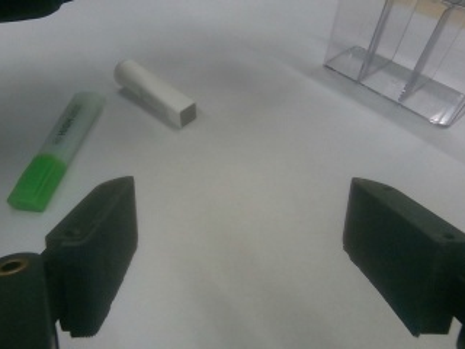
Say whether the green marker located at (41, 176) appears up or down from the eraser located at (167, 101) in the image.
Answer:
down
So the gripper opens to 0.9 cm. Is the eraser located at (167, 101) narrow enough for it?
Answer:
Nope.
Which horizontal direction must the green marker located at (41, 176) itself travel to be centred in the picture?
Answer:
right
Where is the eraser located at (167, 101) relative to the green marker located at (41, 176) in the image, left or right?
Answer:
right
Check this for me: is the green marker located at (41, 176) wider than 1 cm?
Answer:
Yep.
